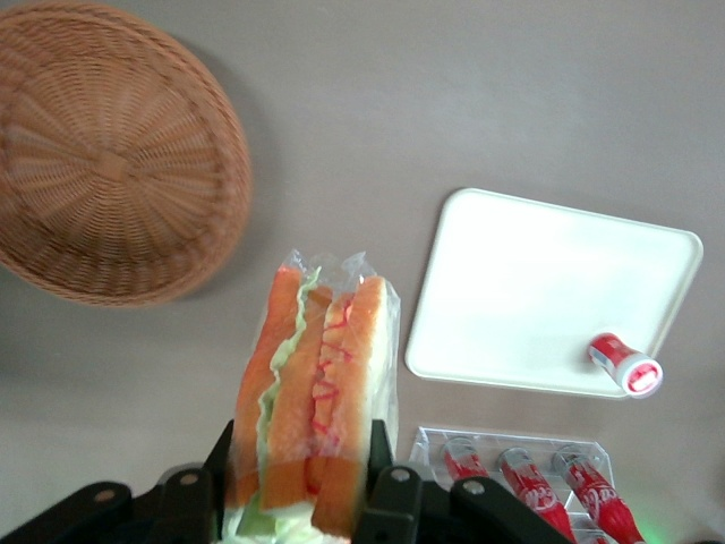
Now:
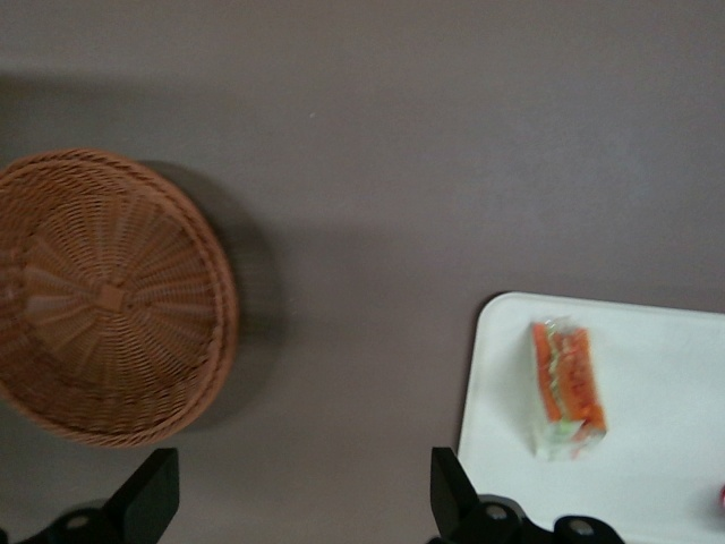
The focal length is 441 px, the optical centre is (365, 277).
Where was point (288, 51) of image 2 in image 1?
out of view
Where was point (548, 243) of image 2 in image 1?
[503, 150]
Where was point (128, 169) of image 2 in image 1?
[148, 34]
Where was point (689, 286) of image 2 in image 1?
[593, 193]
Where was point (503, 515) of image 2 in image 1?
on the gripper
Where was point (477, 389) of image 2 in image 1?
[436, 266]
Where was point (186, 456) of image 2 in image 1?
[177, 322]
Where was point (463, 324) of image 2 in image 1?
[431, 213]
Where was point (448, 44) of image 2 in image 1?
out of view
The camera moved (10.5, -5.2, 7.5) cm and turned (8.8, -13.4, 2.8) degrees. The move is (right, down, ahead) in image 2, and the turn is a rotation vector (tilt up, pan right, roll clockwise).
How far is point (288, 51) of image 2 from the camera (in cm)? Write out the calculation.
Match in image 1: out of view, so can't triangulate
Depth ≈ 41.2 cm
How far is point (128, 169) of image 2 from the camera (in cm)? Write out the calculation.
Match in image 1: (148, 34)
Lens distortion: small
Without the rotation = (148, 34) rotated by (-8.8, 13.4, -2.8) degrees = (266, 138)
Shift in x = 266 - 128 = 138 px
Pixels from centre = 266 - 365 = -99 px
Depth = (focal length × move right - pixels from centre × move ahead) / shift = (441 × 10.5 - (-99) × 7.5) / 138 = (4630.5 - (-742.5)) / 138 = 5373 / 138 = 38.9 cm
